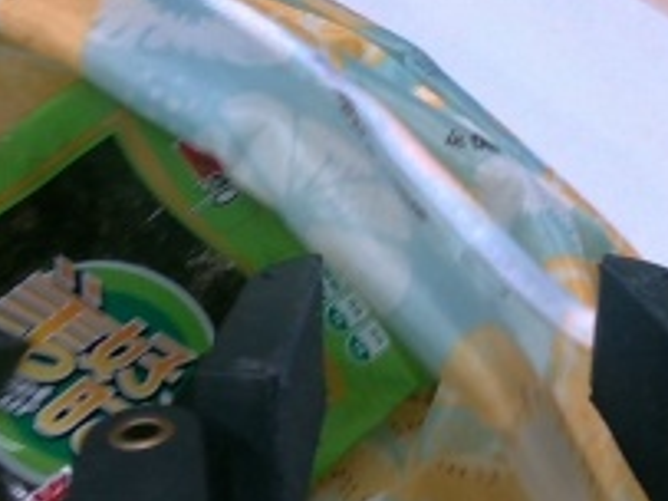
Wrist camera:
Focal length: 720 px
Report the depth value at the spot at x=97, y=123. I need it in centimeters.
15.6 centimeters.
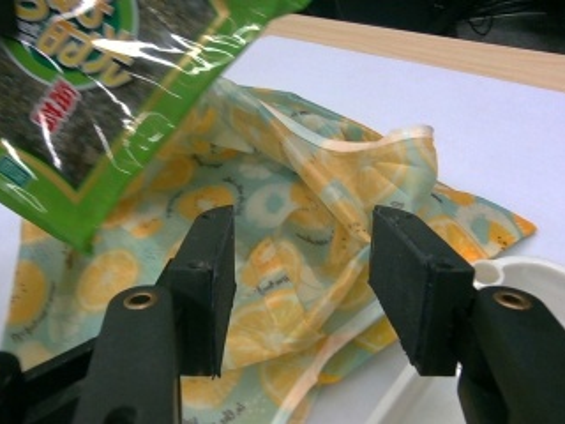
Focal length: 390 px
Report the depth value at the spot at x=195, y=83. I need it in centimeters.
13.9 centimeters.
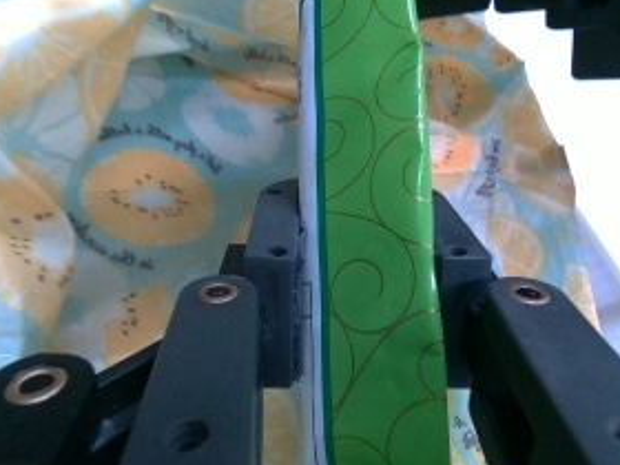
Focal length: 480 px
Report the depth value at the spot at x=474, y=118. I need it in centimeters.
22.0 centimeters.
